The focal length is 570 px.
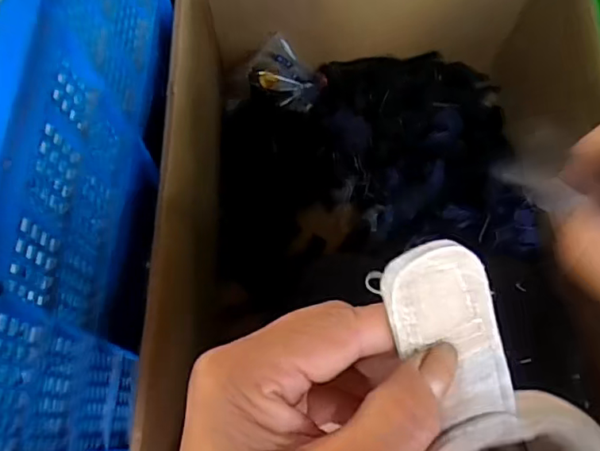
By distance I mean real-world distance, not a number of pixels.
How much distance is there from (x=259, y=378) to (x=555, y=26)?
0.728 metres

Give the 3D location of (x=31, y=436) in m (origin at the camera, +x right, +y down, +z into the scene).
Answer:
(-0.190, 0.149, 0.401)

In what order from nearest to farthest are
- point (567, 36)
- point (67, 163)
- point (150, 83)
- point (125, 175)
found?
point (67, 163) → point (125, 175) → point (150, 83) → point (567, 36)

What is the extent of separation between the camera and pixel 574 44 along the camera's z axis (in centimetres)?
68.2

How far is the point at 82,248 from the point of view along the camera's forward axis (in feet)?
1.538

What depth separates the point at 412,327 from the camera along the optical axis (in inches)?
7.05

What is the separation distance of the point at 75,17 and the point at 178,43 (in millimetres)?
217

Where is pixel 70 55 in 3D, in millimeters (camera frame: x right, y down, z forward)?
(-175, -129, 431)

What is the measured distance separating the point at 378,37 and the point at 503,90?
8.83 inches

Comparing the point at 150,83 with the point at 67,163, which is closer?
the point at 67,163

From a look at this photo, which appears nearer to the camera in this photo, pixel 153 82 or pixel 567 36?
pixel 153 82

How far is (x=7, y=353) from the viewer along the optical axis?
36.5cm

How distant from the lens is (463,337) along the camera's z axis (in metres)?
0.186

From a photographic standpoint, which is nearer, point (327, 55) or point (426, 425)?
point (426, 425)

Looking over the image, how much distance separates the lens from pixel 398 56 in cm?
93.5

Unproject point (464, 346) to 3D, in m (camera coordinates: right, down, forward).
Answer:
(0.054, 0.040, 0.187)

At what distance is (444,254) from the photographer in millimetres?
176

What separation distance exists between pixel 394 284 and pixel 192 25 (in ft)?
1.958

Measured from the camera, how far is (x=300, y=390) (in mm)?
171

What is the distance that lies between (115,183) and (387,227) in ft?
1.530

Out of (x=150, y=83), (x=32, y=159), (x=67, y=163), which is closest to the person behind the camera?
(x=32, y=159)

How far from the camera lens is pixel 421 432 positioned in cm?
16.3

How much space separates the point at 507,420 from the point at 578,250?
6.7cm
